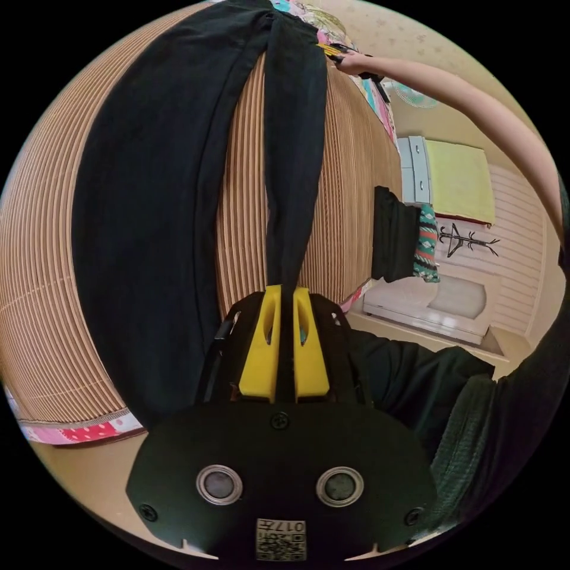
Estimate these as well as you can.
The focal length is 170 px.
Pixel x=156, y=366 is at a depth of 8.2 inches.
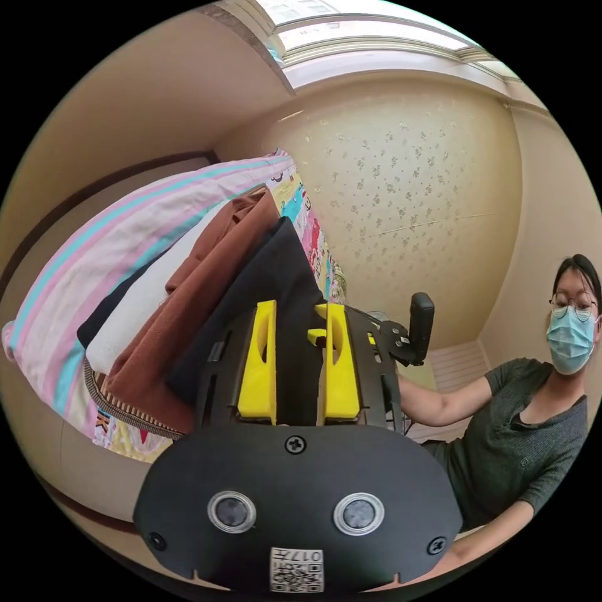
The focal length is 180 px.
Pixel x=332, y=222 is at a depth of 63.0 inches.
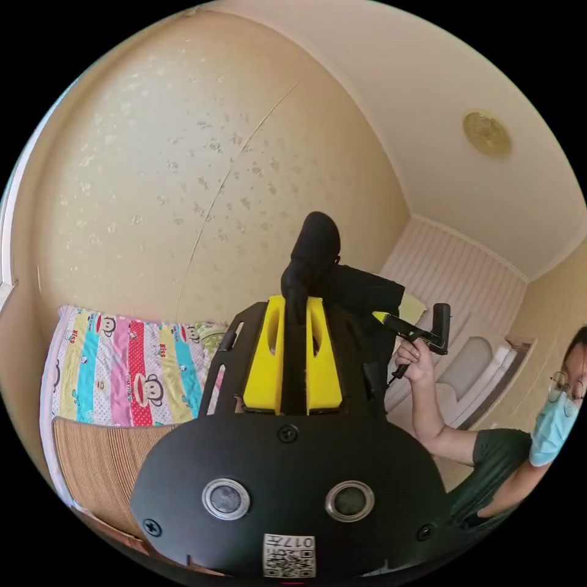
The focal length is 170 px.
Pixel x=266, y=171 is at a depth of 41.6 inches.
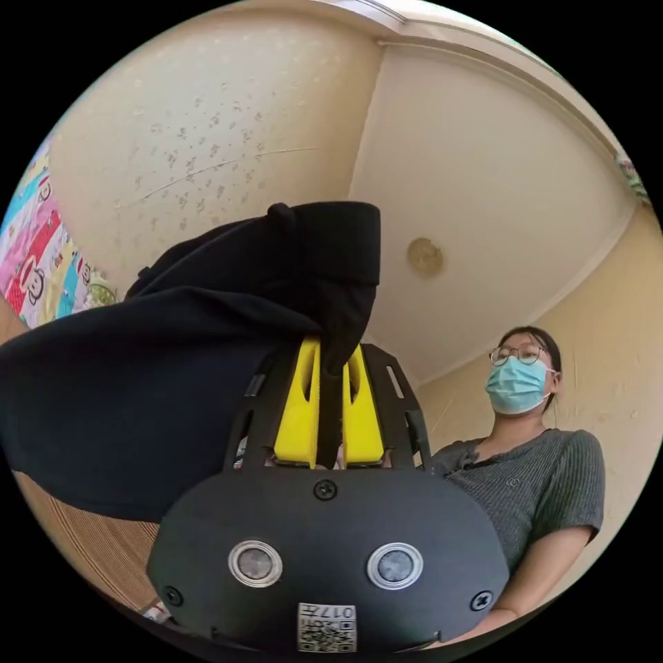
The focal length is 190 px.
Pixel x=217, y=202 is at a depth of 43.1 inches.
